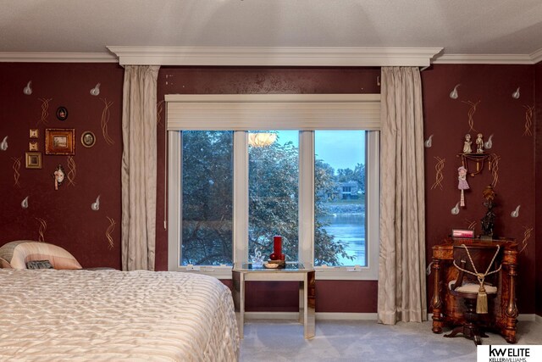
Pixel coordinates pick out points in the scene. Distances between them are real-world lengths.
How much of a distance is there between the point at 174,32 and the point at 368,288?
2901mm

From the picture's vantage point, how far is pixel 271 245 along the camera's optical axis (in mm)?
4980

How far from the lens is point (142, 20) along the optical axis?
3.86 metres

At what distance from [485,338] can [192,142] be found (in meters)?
3.10

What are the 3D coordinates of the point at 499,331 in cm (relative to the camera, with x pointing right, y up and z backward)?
(190, -125, -427)

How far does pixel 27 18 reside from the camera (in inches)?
149

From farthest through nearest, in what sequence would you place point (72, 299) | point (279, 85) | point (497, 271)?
point (279, 85)
point (497, 271)
point (72, 299)

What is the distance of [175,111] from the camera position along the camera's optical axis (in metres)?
4.82

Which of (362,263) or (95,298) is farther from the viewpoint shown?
(362,263)

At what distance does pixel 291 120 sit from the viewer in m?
4.83

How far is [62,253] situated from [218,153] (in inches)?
66.2

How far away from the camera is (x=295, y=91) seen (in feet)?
16.0

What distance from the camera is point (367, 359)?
3.64 metres

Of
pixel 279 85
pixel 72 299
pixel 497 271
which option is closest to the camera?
pixel 72 299

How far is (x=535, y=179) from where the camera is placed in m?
4.84

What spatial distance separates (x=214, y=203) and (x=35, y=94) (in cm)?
198

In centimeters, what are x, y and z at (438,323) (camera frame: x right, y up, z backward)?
(141, -120, -433)

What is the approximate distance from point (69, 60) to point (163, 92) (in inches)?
36.4

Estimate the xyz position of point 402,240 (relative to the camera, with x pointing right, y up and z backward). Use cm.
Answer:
(121, -54, -470)

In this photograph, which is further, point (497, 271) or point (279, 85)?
point (279, 85)

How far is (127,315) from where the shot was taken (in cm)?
211

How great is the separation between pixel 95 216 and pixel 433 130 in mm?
3294

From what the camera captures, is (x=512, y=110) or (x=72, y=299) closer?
(x=72, y=299)
